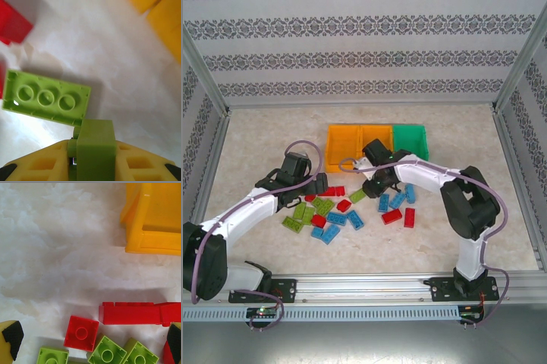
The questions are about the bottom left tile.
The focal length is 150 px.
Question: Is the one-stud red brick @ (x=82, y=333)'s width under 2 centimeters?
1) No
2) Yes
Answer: 1

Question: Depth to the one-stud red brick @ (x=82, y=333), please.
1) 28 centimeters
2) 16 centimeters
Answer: 2

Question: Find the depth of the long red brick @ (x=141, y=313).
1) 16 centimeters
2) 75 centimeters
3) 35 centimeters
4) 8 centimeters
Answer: 1

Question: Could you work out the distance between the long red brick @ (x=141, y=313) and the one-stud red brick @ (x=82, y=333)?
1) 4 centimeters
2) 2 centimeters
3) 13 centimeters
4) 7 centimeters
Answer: 4

